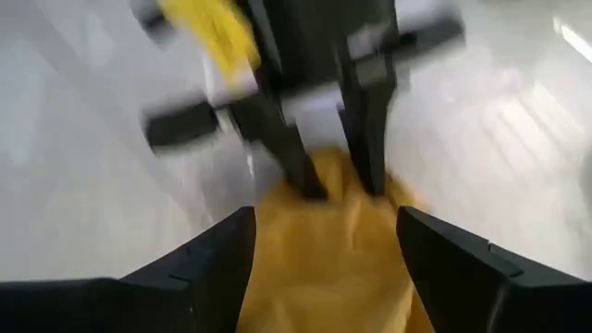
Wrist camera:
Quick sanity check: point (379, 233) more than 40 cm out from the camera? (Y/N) N
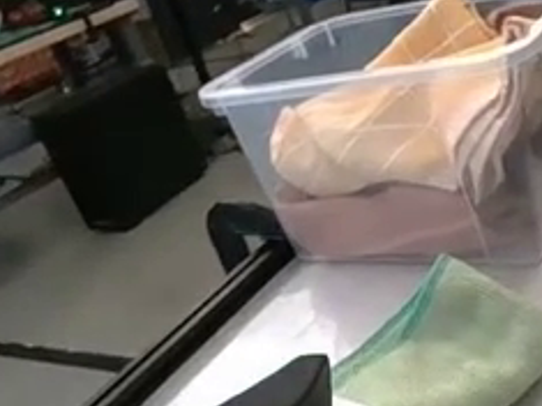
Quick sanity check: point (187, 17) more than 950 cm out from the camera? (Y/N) N
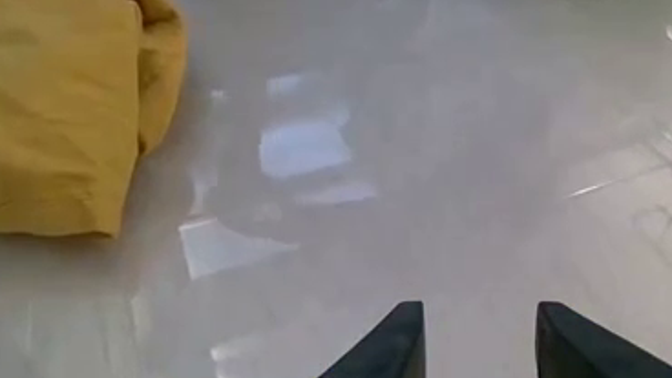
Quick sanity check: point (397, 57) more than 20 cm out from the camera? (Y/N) Y
